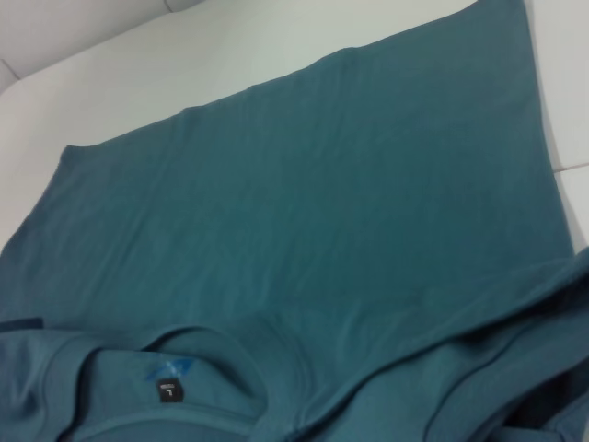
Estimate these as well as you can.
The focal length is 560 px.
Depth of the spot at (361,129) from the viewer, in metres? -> 0.489 m
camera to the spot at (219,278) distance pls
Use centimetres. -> 43.6 cm
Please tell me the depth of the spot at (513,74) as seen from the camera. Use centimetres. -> 44.6 cm
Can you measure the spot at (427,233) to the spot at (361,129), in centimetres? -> 15.0 cm
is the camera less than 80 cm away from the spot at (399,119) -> yes
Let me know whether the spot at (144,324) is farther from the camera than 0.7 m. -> no
